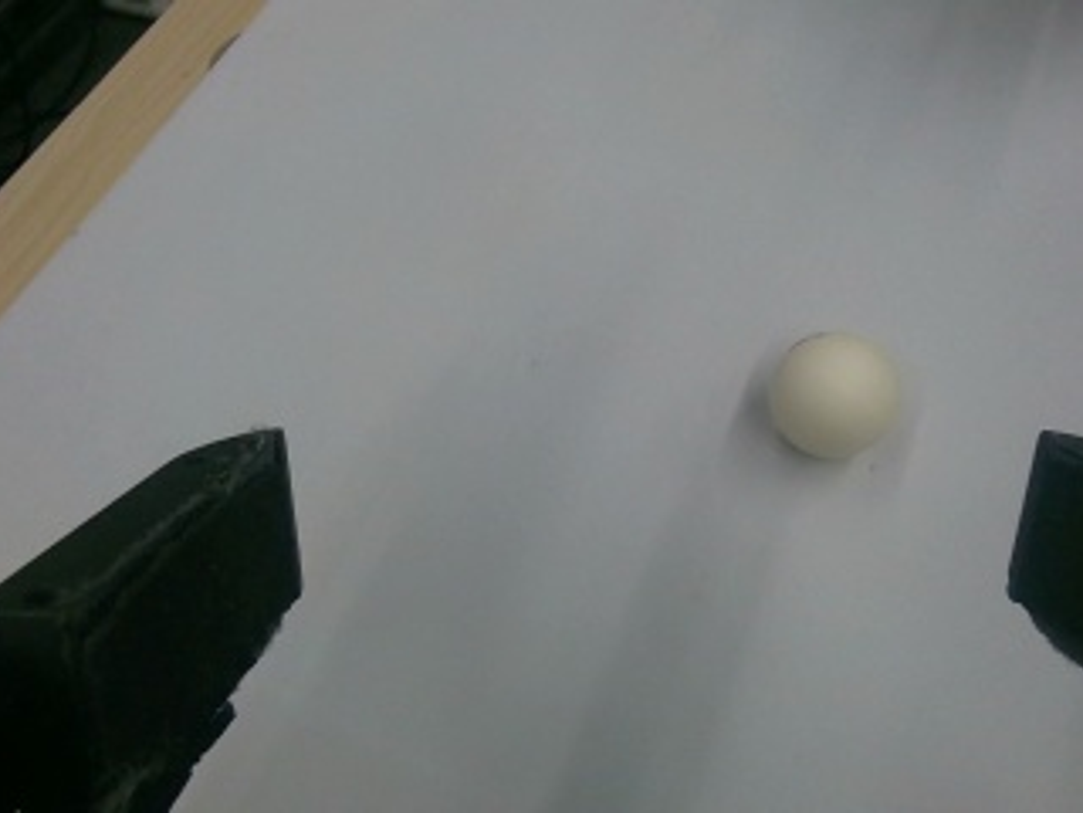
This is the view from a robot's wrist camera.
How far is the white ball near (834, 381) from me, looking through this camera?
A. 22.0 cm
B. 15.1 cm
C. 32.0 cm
A
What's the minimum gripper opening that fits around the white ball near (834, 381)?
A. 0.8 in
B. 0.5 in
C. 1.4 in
C
